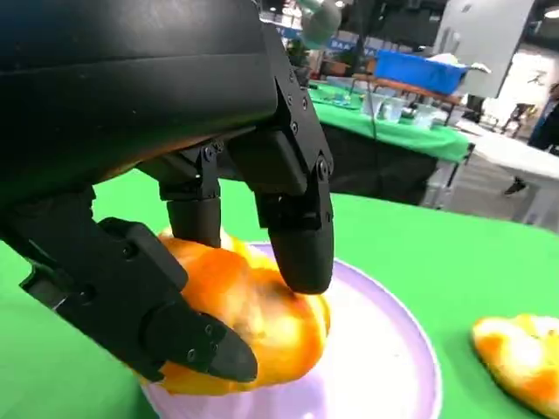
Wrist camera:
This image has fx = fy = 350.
Query: Please tell me the depth of the plate near 383,367 as seen from the camera. Use a full sentence.
Result: The plate near 383,367 appears at a camera distance of 9.2 inches.
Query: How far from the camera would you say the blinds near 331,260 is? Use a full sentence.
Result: The camera can't see the blinds from here.
